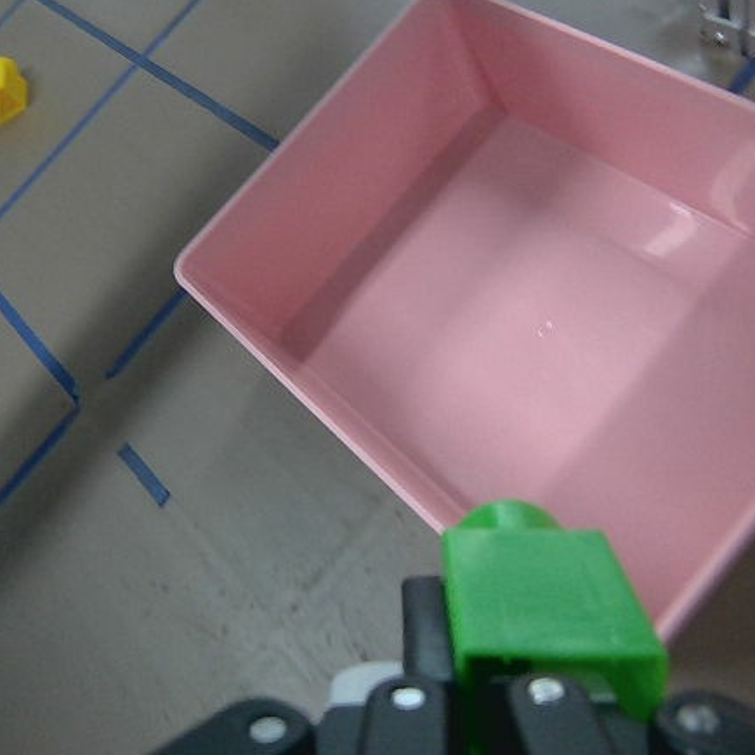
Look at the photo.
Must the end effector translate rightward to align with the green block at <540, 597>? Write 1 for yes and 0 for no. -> 1
